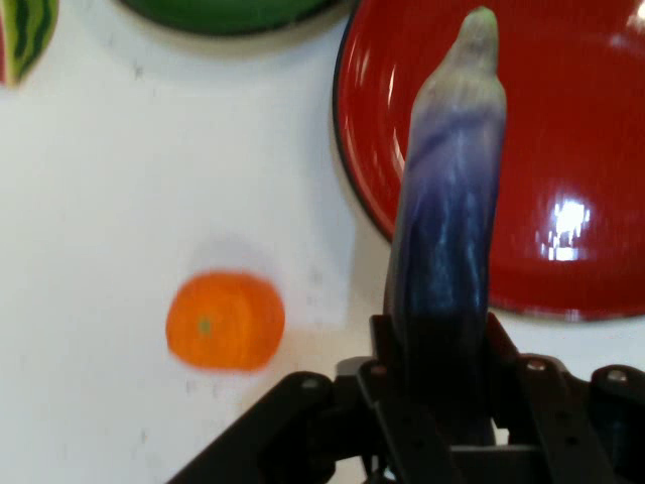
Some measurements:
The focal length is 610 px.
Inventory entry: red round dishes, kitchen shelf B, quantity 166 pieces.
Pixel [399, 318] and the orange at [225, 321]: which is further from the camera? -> The orange at [225, 321] is more distant.
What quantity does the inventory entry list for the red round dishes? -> The entry lists 166 pieces.
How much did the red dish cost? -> The photo doesn't show what the red dish cost, so I can't tell.
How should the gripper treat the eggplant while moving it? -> Hold it firmly enough that it doesn't slip, but gently enough not to dent its skin.
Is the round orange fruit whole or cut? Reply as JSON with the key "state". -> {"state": "whole"}
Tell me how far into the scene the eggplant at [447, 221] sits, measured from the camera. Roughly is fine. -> Somewhere near 0.15 m.
